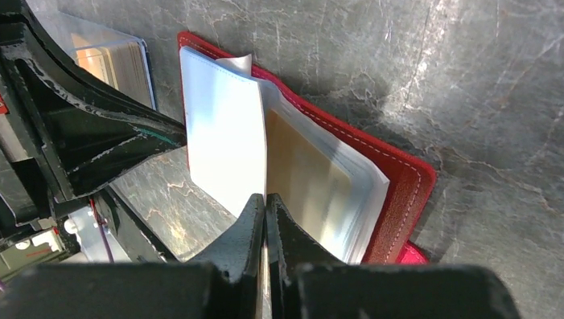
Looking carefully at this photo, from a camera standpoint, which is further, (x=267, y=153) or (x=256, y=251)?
(x=267, y=153)

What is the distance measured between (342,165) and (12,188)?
0.501 feet

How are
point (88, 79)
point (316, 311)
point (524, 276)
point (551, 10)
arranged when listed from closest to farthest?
point (316, 311), point (551, 10), point (524, 276), point (88, 79)

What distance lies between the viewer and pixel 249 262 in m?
0.077

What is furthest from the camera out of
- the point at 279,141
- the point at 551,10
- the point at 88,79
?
the point at 88,79

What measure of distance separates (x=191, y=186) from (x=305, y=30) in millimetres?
175

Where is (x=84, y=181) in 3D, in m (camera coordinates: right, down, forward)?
(-0.116, 0.013, 0.200)

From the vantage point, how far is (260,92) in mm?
158

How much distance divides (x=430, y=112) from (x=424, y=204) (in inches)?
1.32

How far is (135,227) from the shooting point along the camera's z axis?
0.446 metres

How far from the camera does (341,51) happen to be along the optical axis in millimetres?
130

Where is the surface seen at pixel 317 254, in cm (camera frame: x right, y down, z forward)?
(0.8, 2.3, 8.4)

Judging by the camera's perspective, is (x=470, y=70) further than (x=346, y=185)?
No

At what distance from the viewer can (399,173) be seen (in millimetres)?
127

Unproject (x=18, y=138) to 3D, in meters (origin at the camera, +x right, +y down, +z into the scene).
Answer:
(-0.114, -0.009, 0.144)

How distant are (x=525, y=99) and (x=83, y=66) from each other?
0.254 m

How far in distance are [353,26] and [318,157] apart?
52mm

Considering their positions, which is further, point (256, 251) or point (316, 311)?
point (256, 251)

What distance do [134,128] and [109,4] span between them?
0.120 metres

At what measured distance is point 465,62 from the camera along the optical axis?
10.2 cm

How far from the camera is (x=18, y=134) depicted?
0.143 m

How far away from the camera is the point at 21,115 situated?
139mm

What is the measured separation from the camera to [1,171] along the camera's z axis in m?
0.149
